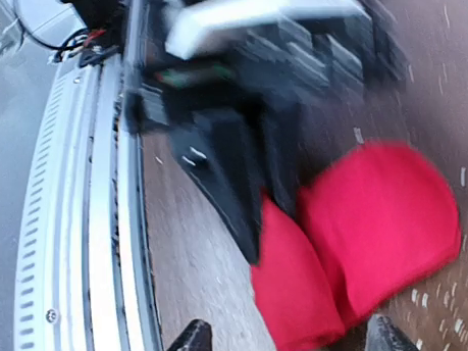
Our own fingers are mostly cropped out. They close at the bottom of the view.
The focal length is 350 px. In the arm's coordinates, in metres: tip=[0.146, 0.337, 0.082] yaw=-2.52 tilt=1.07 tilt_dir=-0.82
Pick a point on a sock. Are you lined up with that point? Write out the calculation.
Sock: pixel (381, 224)
Where the gripper would land, going straight down: (321, 349)
Error right in the picture: about 0.034 m
Error up in the picture: about 0.060 m
Picture right, in the arm's axes = (cos(yaw), sin(yaw)) = (cos(-2.52), sin(-2.52)) = (-0.813, -0.582)
Picture up, in the arm's axes = (-sin(yaw), cos(yaw)) = (0.582, -0.813)
Move = error right * picture right + error up * picture up = 0.034 * (-0.813, -0.582) + 0.060 * (0.582, -0.813) = (0.007, -0.069) m
Goal = tip + move = (0.146, 0.337) + (0.007, -0.069) = (0.153, 0.268) m
Distance to move = sqrt(0.007^2 + (-0.069)^2) = 0.069 m
Lined up (within 0.02 m)? 0.069 >= 0.02, so no
